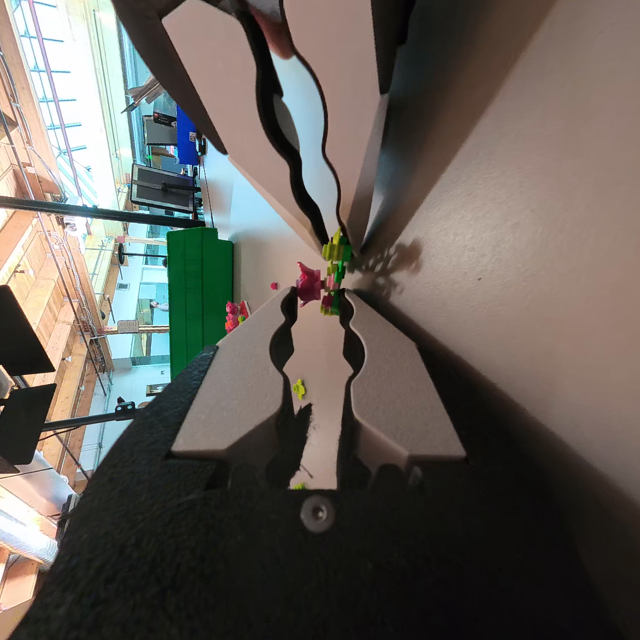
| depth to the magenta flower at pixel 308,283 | 13.5 centimetres. |
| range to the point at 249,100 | 9.8 centimetres. |
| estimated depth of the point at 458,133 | 9.2 centimetres. |
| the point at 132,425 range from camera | 6.8 centimetres. |
